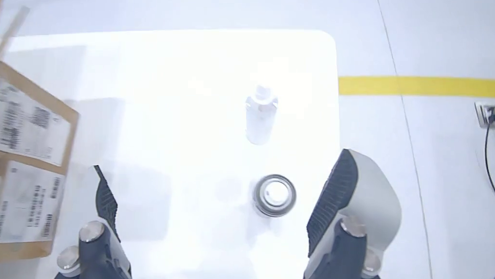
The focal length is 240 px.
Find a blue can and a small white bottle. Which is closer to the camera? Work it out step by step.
Blue can: pixel (275, 196), depth ≈ 22.8 cm
Small white bottle: pixel (261, 118), depth ≈ 28.3 cm
Comparison: 22.8 < 28.3
Answer: blue can
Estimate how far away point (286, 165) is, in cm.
33.4
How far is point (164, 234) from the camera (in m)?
0.325
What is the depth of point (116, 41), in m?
0.437
